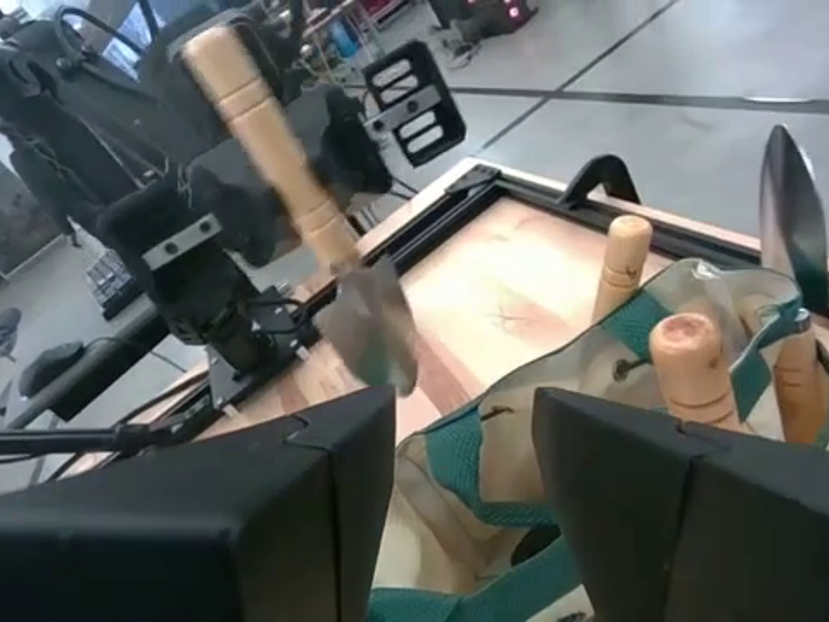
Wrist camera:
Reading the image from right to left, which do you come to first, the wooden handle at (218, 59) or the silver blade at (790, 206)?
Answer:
The silver blade.
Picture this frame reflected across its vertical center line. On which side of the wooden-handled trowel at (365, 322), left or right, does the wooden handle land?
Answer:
Right.
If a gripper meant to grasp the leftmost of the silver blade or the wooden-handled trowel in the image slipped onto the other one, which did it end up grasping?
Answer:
The silver blade.
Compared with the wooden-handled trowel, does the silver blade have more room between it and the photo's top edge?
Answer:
No.
